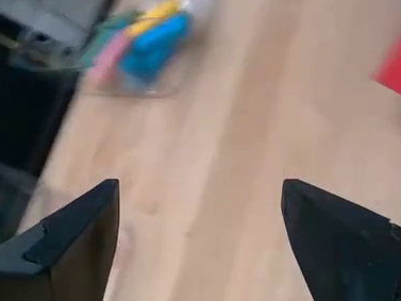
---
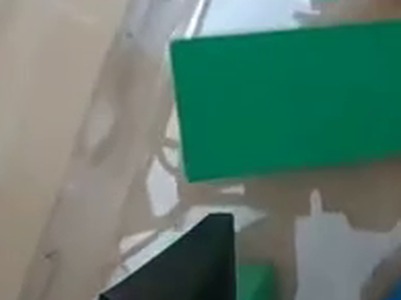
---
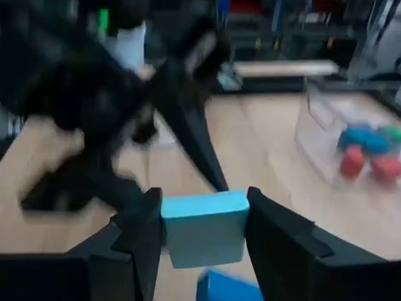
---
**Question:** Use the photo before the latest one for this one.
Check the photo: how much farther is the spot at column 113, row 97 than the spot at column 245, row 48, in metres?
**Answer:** Approx. 0.037 meters.

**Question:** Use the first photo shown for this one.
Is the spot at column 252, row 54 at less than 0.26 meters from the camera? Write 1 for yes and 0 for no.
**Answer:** 0

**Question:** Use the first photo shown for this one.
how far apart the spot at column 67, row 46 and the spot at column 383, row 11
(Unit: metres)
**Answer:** Approx. 0.428 meters.

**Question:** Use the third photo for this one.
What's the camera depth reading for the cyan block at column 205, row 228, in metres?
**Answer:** Approx. 0.091 meters.

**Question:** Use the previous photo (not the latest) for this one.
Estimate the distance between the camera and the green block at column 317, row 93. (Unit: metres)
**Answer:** Approx. 0.142 meters.

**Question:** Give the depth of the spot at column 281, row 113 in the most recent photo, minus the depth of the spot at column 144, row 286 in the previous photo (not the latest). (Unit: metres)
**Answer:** 0.482 meters.

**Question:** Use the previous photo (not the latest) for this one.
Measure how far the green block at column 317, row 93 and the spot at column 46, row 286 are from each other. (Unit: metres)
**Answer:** Approx. 0.096 meters.

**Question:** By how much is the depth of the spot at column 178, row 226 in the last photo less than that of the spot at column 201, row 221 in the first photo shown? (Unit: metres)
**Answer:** 0.211 meters.

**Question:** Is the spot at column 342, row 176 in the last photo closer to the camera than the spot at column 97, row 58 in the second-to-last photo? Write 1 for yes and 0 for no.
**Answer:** 0

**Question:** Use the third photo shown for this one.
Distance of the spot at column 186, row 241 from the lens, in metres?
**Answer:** Approx. 0.095 meters.

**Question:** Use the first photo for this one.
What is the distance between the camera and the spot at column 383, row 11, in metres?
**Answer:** Approx. 0.278 meters.

